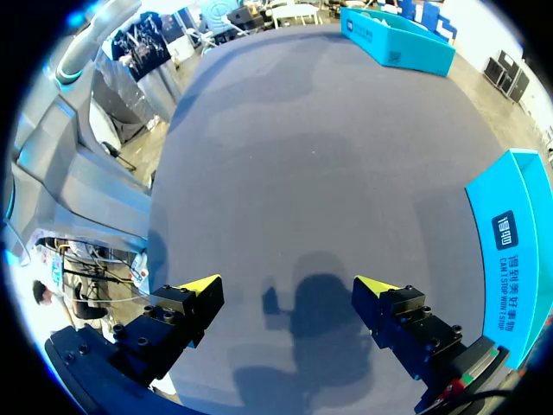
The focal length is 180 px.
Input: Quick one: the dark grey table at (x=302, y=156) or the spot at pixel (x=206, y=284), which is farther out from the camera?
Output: dark grey table at (x=302, y=156)
